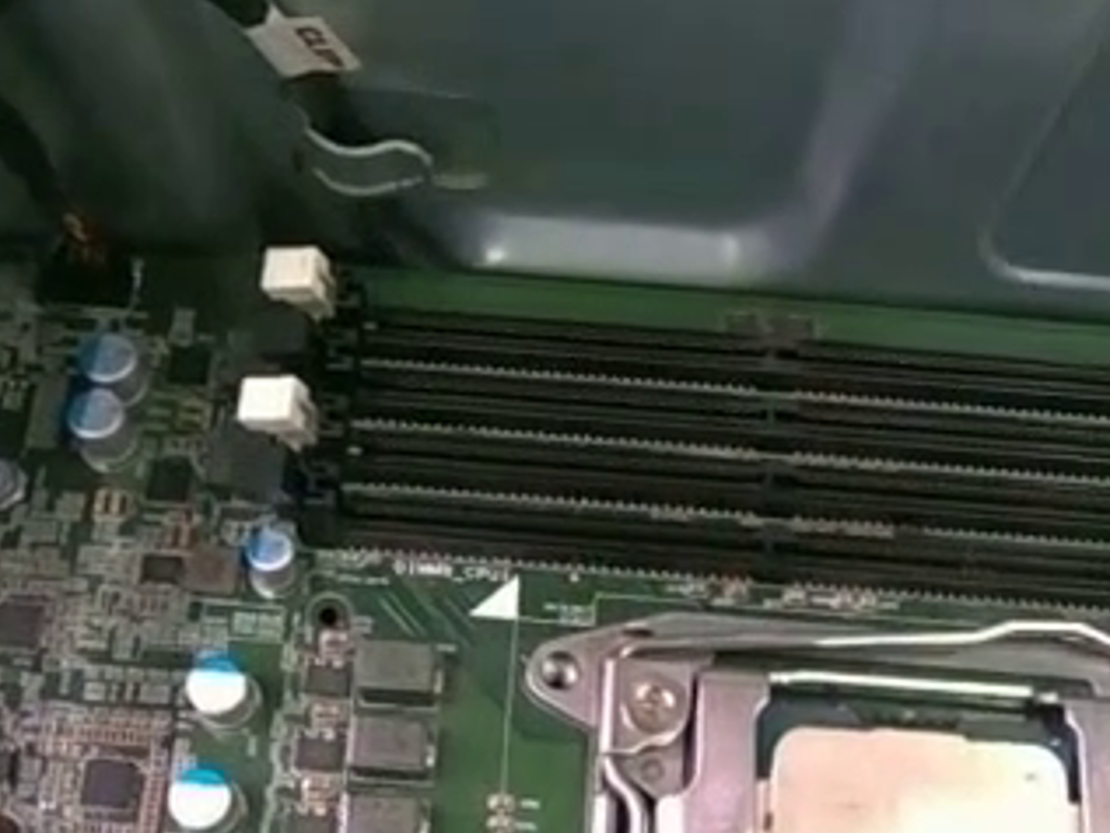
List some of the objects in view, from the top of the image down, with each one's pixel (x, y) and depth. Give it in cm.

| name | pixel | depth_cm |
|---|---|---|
| silver cylindrical capacitor | [117, 362] | 19.6 |
| silver cylindrical capacitor | [99, 425] | 19.3 |
| silver cylindrical capacitor | [271, 551] | 18.8 |
| silver cylindrical capacitor | [218, 687] | 18.1 |

